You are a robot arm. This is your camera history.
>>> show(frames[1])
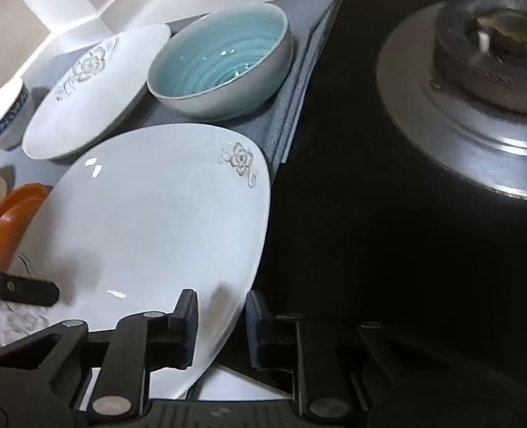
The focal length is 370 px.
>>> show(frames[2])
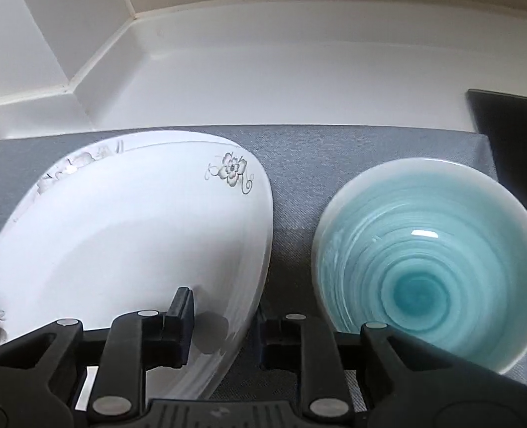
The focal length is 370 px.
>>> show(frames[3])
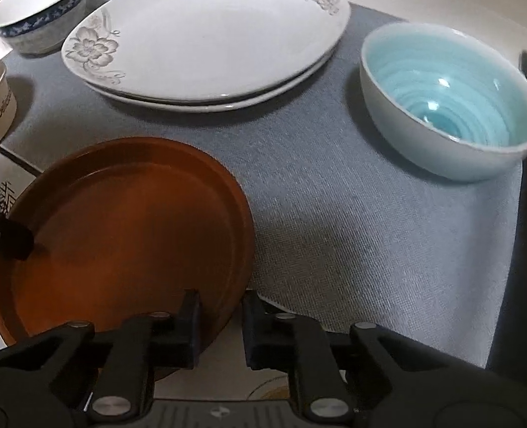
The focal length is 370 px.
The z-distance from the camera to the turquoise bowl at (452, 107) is 9.1 inches.
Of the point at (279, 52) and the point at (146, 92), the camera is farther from the point at (279, 52).
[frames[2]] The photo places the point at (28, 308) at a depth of 8.0 inches.
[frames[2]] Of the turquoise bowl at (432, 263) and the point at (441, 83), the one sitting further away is the point at (441, 83).
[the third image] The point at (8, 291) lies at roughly 5.8 inches from the camera.
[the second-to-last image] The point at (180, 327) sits 4.0 inches from the camera.
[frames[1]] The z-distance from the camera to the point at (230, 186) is 8.9 inches.
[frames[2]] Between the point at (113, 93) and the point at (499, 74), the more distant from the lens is the point at (113, 93).
